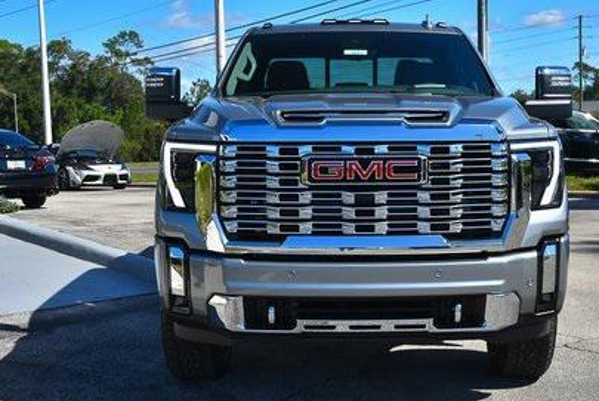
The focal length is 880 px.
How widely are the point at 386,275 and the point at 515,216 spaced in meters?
0.67

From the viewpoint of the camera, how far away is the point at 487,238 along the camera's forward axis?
13.1 feet

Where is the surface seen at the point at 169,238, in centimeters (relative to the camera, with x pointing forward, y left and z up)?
(419, 61, -18)

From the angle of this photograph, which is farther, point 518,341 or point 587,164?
point 587,164

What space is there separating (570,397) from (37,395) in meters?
2.74

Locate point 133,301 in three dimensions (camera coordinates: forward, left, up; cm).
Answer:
(681, 126, -76)

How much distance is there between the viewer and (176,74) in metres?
5.84

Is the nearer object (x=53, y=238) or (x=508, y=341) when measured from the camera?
(x=508, y=341)

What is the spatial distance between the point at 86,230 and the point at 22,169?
4.41 m

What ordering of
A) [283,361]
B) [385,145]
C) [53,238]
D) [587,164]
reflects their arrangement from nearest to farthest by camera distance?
[385,145]
[283,361]
[53,238]
[587,164]

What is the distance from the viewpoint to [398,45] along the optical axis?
5.75m

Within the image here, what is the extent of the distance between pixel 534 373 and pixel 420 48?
7.40ft

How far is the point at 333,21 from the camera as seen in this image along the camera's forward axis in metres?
6.14

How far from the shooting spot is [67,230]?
11.8 meters

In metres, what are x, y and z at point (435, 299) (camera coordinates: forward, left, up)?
(3.94, -0.61, -0.44)

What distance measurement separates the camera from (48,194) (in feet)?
53.6

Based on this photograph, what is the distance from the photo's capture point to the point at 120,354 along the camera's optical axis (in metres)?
5.40

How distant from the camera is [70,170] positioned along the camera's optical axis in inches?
958

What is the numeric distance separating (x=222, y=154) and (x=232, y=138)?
0.09 meters

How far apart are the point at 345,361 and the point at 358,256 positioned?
1.42m

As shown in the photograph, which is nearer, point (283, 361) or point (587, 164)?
point (283, 361)

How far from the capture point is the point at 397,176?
3.97 m

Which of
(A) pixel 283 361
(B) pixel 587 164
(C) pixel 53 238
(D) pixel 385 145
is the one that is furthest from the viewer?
(B) pixel 587 164
